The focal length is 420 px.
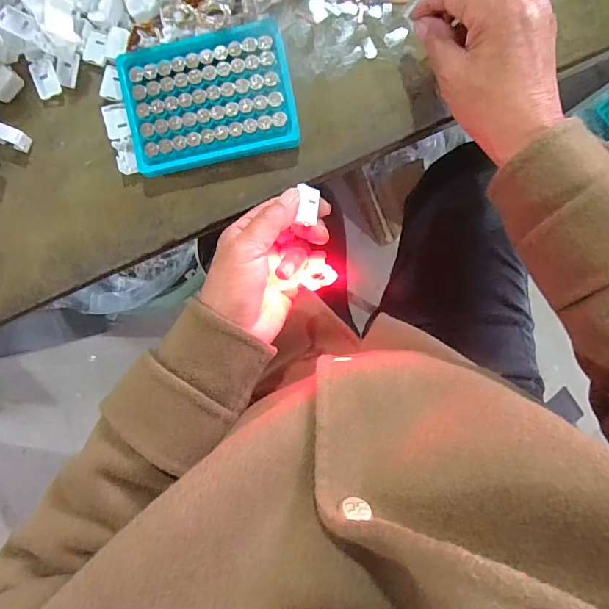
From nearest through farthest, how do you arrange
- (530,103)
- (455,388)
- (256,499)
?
(256,499) < (455,388) < (530,103)

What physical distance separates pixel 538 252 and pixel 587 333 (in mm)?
62

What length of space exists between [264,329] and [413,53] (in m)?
0.248

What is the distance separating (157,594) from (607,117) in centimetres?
102.7

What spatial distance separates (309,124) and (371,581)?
0.311 meters

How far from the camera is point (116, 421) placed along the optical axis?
283mm

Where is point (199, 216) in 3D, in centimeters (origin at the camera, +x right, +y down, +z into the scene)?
(-8.8, -7.4, 35.3)

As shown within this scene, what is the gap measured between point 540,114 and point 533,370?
0.269 metres

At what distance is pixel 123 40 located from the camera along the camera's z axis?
0.333m

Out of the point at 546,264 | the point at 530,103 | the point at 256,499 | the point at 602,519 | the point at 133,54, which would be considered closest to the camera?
the point at 602,519

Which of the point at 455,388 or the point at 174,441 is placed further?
the point at 174,441

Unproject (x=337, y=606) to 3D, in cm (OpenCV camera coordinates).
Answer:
(1.3, 11.9, 16.6)

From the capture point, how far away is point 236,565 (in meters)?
0.183

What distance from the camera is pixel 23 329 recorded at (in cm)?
75.8

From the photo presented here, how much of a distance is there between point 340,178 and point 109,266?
70.4 cm

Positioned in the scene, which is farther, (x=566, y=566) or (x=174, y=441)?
(x=174, y=441)

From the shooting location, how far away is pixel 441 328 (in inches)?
16.96

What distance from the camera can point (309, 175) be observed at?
34.3 centimetres

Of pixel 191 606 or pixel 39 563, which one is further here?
pixel 39 563

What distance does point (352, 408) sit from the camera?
238 millimetres

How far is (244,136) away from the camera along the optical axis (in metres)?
0.334

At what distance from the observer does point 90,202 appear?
0.355 meters

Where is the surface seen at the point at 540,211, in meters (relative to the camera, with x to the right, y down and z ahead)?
(0.152, -0.060, 0.271)
